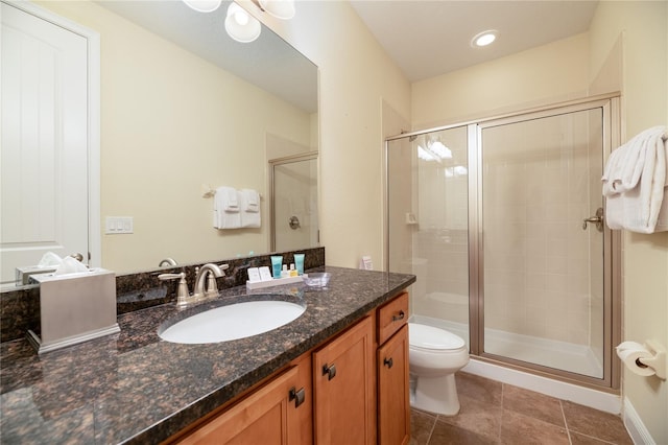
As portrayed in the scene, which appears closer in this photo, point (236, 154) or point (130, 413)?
point (130, 413)

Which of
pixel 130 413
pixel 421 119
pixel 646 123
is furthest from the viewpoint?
pixel 421 119

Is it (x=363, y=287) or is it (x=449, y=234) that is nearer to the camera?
(x=363, y=287)

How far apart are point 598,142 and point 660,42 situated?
80 cm

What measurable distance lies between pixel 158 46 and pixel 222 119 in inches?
11.2

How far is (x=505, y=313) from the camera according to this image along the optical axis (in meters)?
2.43

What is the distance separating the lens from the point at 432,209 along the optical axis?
8.61 ft

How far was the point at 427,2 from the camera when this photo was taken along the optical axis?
6.02 ft

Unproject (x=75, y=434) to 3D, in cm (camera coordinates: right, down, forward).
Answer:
(-32, 26, 34)

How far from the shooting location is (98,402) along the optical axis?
399mm

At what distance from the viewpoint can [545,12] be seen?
1931 mm

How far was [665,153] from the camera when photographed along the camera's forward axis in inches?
41.4

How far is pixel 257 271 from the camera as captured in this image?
1.12 metres

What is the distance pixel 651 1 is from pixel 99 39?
7.05 feet

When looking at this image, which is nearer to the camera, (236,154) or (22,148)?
(22,148)

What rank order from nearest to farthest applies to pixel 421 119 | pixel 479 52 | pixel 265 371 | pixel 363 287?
1. pixel 265 371
2. pixel 363 287
3. pixel 479 52
4. pixel 421 119

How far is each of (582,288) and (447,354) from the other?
1438 mm

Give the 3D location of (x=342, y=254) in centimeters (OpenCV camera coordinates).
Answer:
(6, 21, 176)

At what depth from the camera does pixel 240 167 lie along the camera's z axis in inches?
44.8

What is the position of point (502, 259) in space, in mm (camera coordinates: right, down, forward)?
(1501, 330, 2436)

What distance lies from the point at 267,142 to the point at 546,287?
2.49 meters

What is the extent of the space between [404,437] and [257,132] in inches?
59.4

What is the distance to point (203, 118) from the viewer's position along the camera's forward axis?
1.00 metres
